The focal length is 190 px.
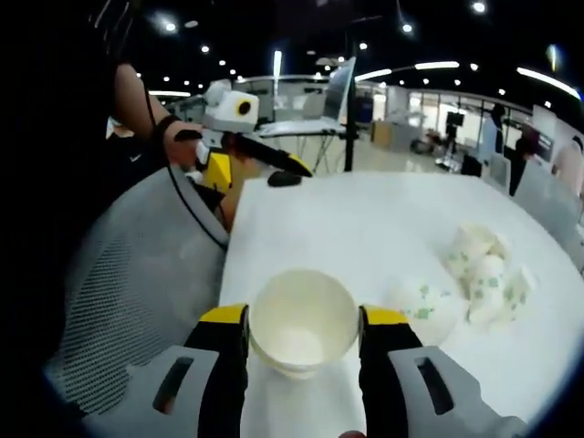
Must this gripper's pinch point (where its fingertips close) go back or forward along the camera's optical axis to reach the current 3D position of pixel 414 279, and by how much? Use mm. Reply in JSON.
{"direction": "forward", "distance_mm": 58}

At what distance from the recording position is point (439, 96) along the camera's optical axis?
3511 mm

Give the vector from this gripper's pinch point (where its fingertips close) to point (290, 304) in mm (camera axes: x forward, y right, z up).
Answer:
(-12, -18, 3)

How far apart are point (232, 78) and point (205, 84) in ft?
2.898

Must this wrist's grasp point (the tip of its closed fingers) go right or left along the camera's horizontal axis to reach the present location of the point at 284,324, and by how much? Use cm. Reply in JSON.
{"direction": "left", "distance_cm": 2.1}

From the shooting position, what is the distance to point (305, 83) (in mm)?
4541

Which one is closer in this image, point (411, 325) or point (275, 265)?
point (411, 325)

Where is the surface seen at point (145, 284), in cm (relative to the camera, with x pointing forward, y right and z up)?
(15.6, -17.4, -6.9)

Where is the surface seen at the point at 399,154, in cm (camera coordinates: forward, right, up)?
(417.9, 242.2, 167.5)

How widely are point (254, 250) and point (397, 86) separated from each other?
6192mm

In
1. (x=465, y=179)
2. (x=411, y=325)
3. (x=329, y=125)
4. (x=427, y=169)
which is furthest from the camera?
(x=427, y=169)

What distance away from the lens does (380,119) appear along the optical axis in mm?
4378

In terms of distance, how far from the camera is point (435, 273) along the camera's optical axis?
251 mm

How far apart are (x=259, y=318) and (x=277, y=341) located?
0.017 metres

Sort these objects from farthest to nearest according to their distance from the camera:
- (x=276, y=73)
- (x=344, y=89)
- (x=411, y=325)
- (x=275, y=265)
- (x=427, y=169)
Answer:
(x=276, y=73), (x=427, y=169), (x=344, y=89), (x=275, y=265), (x=411, y=325)

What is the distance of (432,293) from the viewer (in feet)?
0.519

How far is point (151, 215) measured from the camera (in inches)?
7.70

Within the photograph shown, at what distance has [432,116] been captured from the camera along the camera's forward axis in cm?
387.3

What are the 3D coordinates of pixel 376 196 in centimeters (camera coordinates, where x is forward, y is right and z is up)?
(48.0, 19.6, 6.7)

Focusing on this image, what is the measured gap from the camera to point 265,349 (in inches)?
3.26

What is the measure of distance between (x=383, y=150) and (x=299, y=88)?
296.1 centimetres

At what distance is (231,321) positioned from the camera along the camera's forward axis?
83 millimetres

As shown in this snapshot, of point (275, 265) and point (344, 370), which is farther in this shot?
point (275, 265)

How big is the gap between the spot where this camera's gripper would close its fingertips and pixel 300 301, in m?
0.014

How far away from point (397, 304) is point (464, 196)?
1.995 ft

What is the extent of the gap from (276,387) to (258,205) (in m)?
0.376

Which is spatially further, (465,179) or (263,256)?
(465,179)
